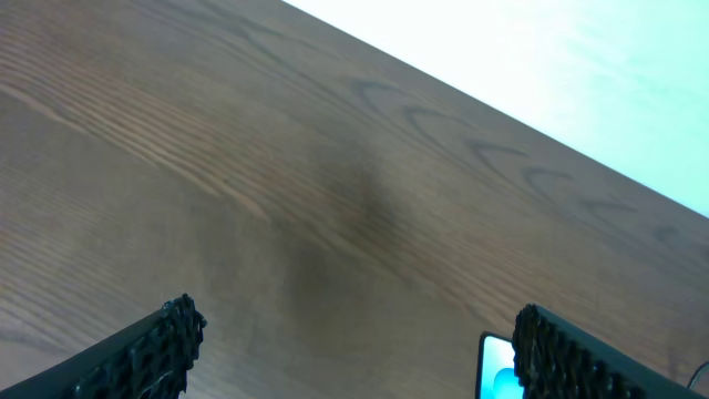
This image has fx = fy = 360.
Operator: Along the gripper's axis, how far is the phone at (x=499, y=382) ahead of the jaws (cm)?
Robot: 18.6 cm
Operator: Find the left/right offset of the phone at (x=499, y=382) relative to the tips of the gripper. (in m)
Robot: right by 0.152 m
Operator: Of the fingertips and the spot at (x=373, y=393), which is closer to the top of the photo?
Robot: the fingertips
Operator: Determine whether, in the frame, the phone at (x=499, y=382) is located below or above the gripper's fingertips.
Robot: below
